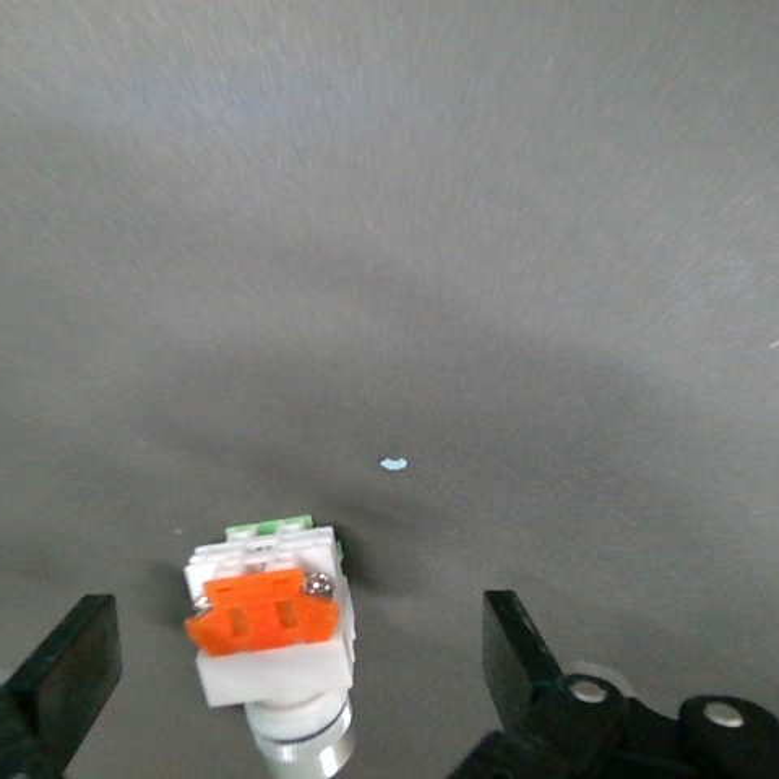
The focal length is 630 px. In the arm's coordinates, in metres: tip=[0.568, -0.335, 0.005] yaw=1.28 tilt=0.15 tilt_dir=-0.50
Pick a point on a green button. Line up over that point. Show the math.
Green button: pixel (270, 627)
Spot straight below the gripper: (303, 634)
Error right in the picture ~ -0.006 m
Error up in the picture ~ 0.012 m
Picture right, in the arm's axes = (cos(yaw), sin(yaw)) = (cos(1.28), sin(1.28)) = (0.287, 0.958)
Picture up, in the arm's axes = (-sin(yaw), cos(yaw)) = (-0.958, 0.287)
Move = error right * picture right + error up * picture up = -0.006 * (0.287, 0.958) + 0.012 * (-0.958, 0.287) = (-0.013, -0.002) m
Goal = tip + move = (0.568, -0.335) + (-0.013, -0.002) = (0.555, -0.337) m
Distance to move = sqrt((-0.013)**2 + (-0.002)**2) = 0.013 m
Lined up before the move (within 0.02 m)? 0.013 < 0.02, so yes
